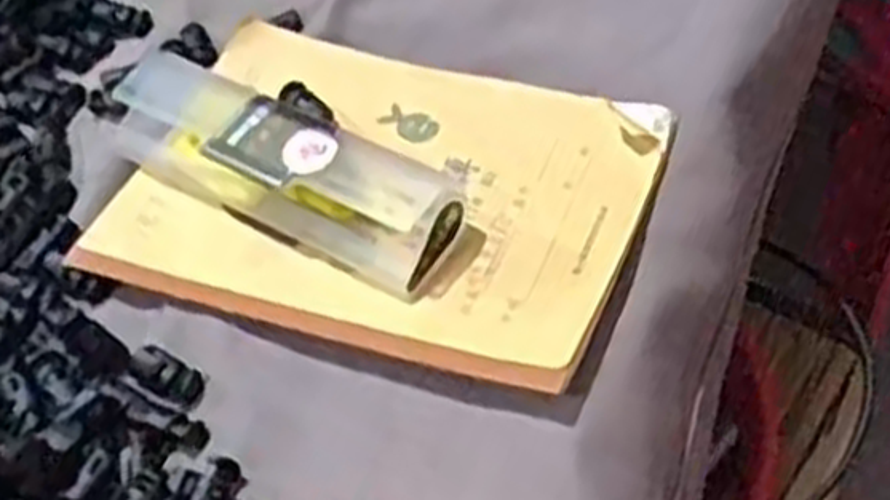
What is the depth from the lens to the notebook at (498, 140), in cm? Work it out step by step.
Edges: (139, 167), (617, 288)
Physical size across the view ≈ 19.8 cm
Size in the image = √((617 - 139)² + (288 - 167)²) = 493 px
Focal length ≈ 1180 px
Distance from the camera = focal length · physical size / size in the image = 1180 · 19.8 / 493 = 47.4 cm
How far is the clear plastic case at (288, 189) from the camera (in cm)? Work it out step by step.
Edges: (114, 87), (450, 251)
Physical size across the view ≈ 14.9 cm
Size in the image = √((450 - 114)² + (251 - 87)²) = 374 px
Distance from the camera = focal length · physical size / size in the image = 1180 · 14.9 / 374 = 47.0 cm
